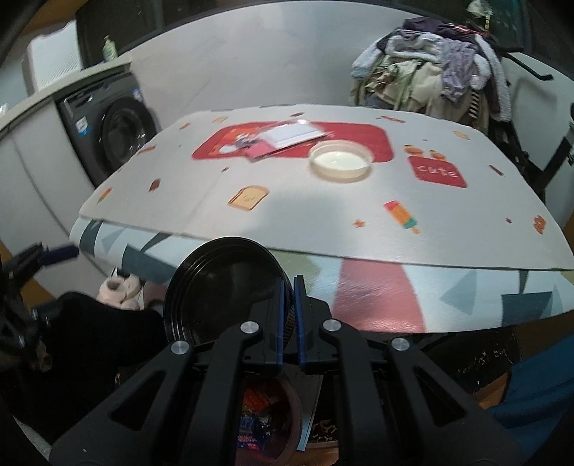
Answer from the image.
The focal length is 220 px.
Between point x=349, y=214 and point x=455, y=103, the greater distance from the camera belongs to point x=455, y=103.
Measured from the camera, the farther of point x=397, y=213 and point x=271, y=43 is point x=271, y=43.
Between point x=462, y=289 and point x=412, y=222, the one that lies farther from the camera is point x=412, y=222.
By my estimate, point x=118, y=210 is 30.6 cm from the camera.
